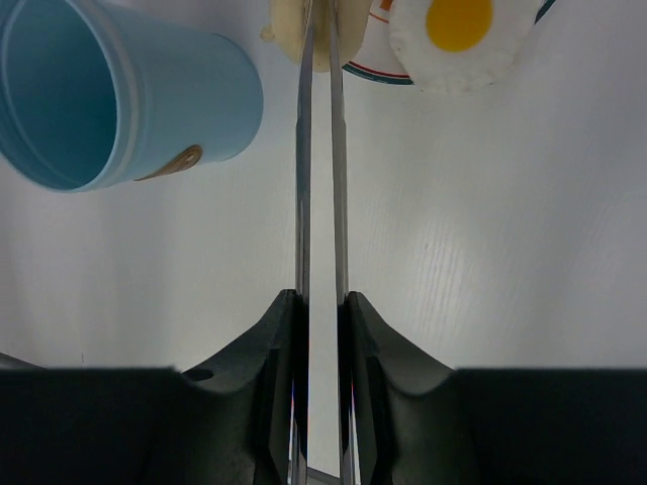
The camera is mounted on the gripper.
<question>I want to know how far the surface at (82, 146) is from the camera.</question>
<answer>Around 0.266 meters.</answer>
<question>What distance is the surface at (501, 309) from the camera at?</question>
<answer>Around 0.321 meters.</answer>
<question>Between the surface at (448, 26) and the surface at (97, 334), which is further from where the shot was taken?</question>
<answer>The surface at (97, 334).</answer>
<question>How far does the surface at (498, 236) lie from the point of view of this shot?</question>
<answer>Around 0.304 meters.</answer>
<question>how far apart the surface at (498, 236) and the surface at (448, 26)</question>
<answer>Around 0.154 meters.</answer>
<question>Find out if the surface at (489, 301) is farther than 0.8 meters from the camera</question>
<answer>No.</answer>
